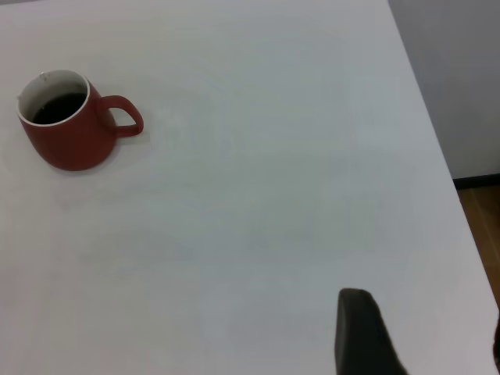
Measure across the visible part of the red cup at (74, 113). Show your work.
True size ~ 11.9 cm
Opposite edges: (43, 72), (106, 156)
Size in the image = sqrt((106 - 43)**2 + (156 - 72)**2) = 105 px
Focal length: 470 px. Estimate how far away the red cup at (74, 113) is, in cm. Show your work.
Depth = focal length * true size / size in the image = 470 * 11.9 / 105 = 53.3 cm
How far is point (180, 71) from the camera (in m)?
0.642
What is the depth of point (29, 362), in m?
0.461
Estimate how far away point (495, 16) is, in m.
0.887
